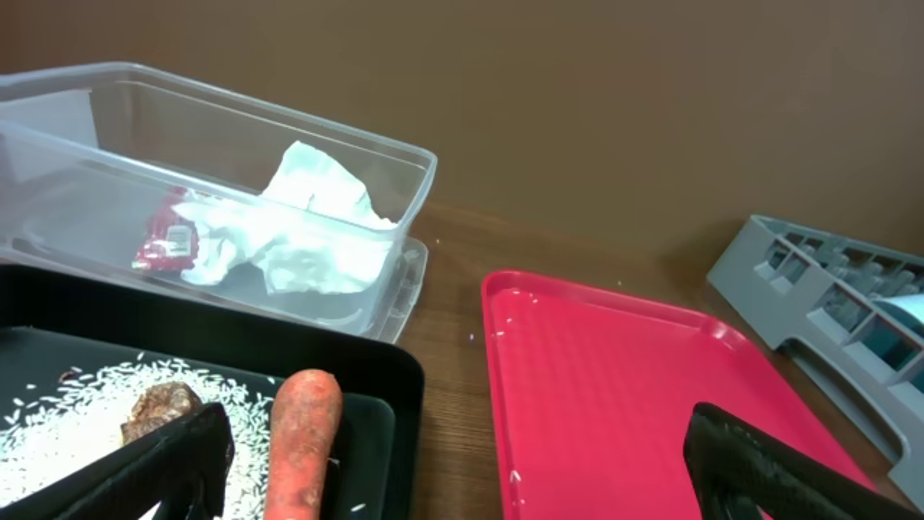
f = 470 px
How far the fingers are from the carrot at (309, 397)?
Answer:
approx 182 millimetres
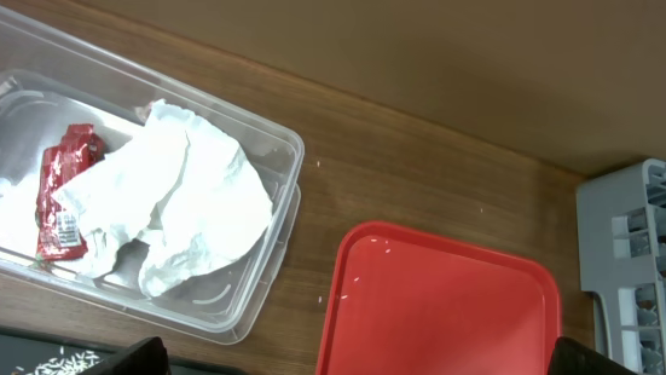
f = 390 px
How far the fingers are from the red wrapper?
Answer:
approx 389 millimetres
